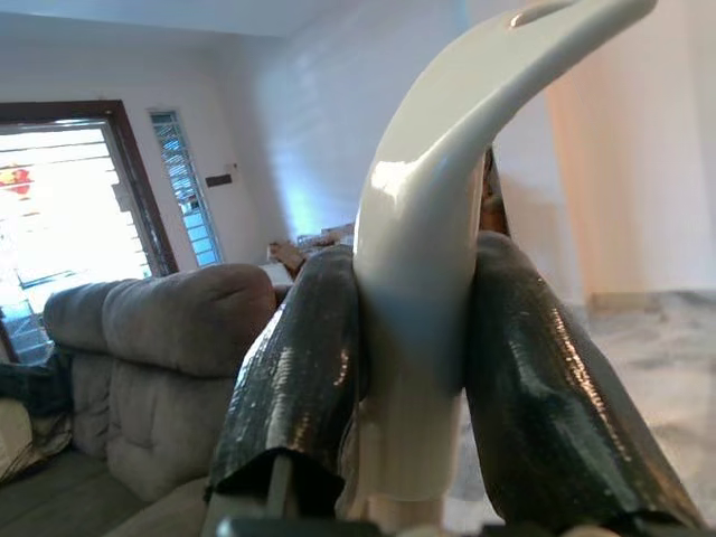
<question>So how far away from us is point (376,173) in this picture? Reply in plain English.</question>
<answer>The distance between the lens and point (376,173) is 79 millimeters.</answer>
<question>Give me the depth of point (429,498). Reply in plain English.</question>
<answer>The range from the camera to point (429,498) is 97 millimeters.</answer>
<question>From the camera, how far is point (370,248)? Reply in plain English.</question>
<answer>The camera is separated from point (370,248) by 74 millimeters.</answer>
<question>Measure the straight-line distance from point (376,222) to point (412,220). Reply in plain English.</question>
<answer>As the crow flies, point (376,222) to point (412,220) is 8 millimeters.</answer>
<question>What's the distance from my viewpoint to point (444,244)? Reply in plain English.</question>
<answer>The distance from the camera to point (444,244) is 69 millimeters.</answer>
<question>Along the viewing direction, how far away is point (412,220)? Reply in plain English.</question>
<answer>Point (412,220) has a depth from the camera of 68 millimeters.</answer>
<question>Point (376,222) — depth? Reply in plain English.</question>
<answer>Point (376,222) lies at roughly 74 millimeters from the camera.</answer>
